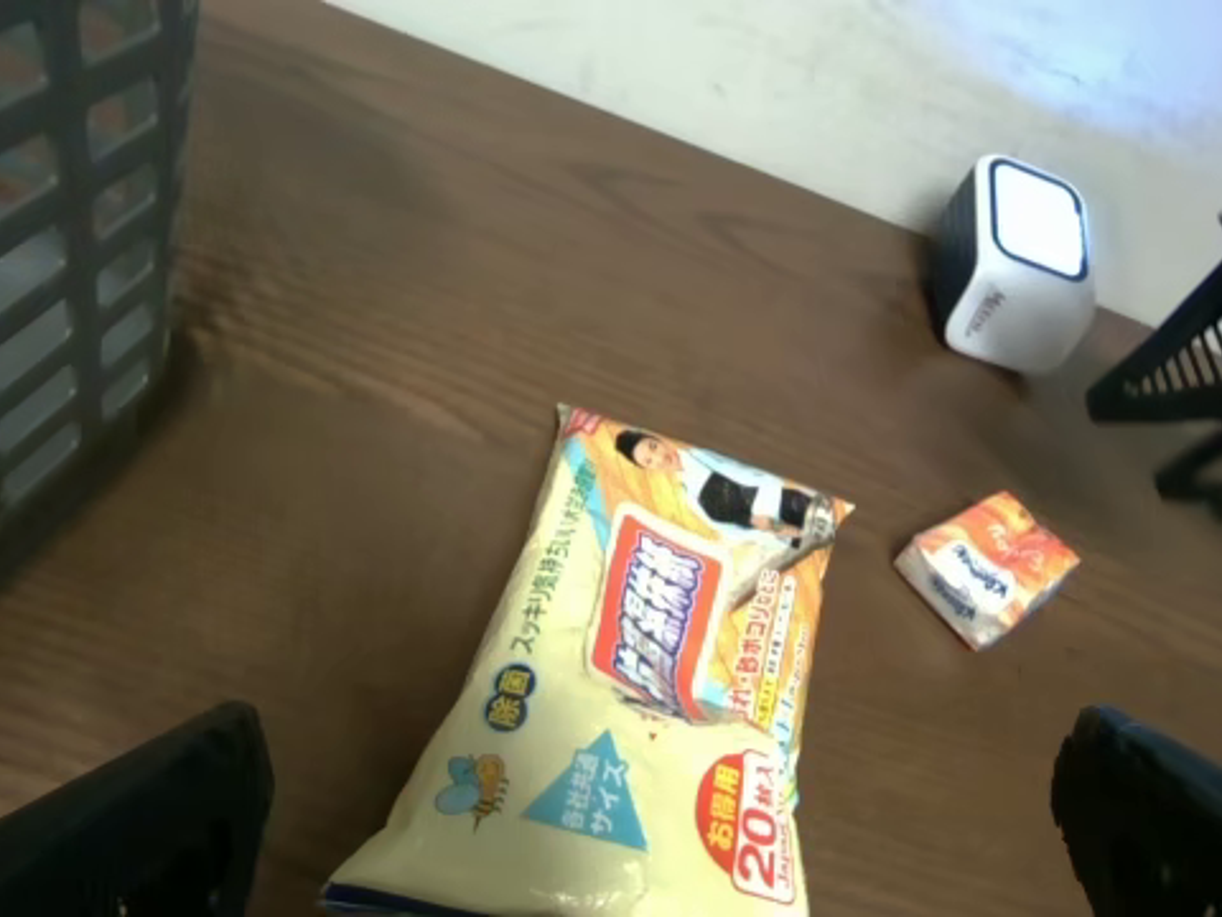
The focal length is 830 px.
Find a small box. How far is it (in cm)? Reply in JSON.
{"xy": [989, 561], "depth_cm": 36.5}
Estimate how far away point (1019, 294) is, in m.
0.491
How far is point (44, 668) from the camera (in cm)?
23.4
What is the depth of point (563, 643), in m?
0.238
